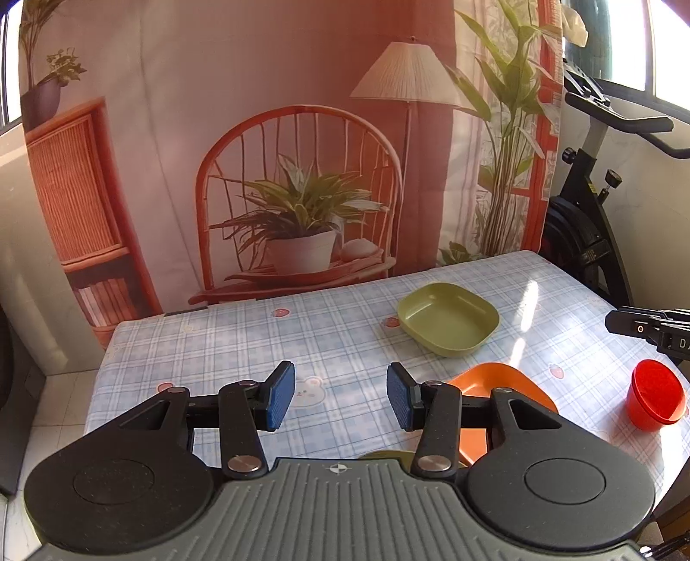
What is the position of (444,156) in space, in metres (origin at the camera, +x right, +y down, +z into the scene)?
(0.229, -0.292, 0.634)

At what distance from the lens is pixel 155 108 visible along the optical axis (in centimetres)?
41.5

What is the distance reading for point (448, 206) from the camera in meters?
0.71

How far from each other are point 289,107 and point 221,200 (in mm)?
208

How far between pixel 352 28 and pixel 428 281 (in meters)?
0.50

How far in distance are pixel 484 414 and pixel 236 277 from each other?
2.043 feet

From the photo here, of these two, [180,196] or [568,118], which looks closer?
[180,196]

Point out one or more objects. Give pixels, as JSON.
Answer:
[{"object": "red bowl", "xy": [656, 400]}]

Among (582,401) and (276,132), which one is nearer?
(582,401)

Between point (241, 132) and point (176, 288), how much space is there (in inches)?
13.45

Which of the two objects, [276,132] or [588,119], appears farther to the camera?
[588,119]

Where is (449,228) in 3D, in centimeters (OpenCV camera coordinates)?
(27.1, -15.3, 75.4)

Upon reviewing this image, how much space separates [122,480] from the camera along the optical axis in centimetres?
4.5

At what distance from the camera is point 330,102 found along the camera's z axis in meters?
0.51

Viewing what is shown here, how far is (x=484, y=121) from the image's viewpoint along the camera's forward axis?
60.5cm

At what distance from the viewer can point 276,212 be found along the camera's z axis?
1.955ft

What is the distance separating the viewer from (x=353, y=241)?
69.0cm

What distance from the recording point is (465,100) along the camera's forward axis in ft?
1.85
